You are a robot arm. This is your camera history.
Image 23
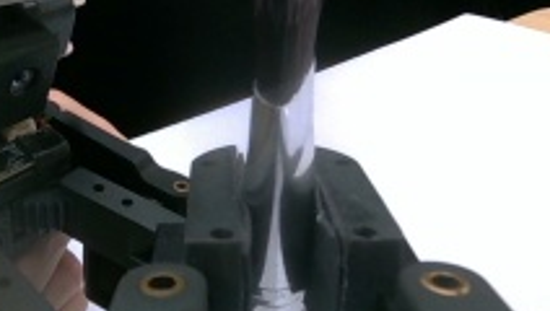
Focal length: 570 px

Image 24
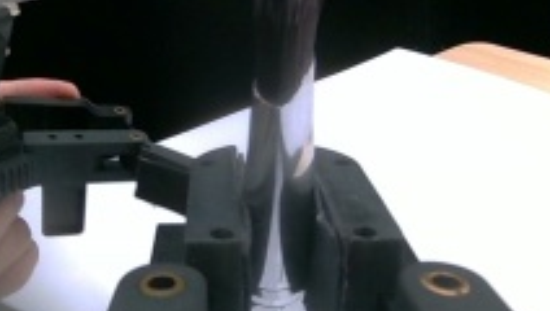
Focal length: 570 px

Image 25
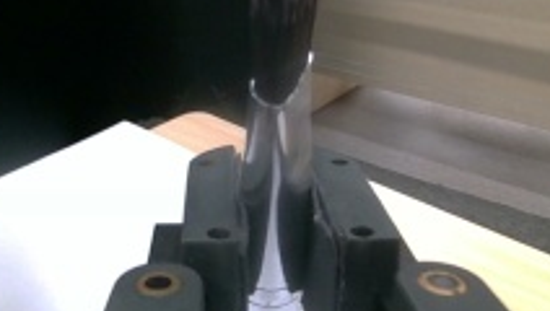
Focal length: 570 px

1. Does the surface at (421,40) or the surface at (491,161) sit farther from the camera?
surface at (491,161)
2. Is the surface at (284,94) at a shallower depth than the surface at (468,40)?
yep
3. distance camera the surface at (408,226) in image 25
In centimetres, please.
48.7
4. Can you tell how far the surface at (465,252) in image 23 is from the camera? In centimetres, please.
29.9
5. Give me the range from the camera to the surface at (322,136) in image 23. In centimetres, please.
42.2
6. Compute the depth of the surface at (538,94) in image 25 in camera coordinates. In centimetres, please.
141.4
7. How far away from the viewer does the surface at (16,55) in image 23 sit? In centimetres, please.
15.0
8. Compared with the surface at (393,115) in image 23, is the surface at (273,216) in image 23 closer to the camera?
yep
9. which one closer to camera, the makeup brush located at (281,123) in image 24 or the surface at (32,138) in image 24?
makeup brush located at (281,123) in image 24
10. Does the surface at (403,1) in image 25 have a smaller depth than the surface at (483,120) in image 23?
nope
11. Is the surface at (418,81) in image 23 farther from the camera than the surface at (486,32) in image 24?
nope
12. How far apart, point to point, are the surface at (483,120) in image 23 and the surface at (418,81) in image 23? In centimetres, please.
8.0
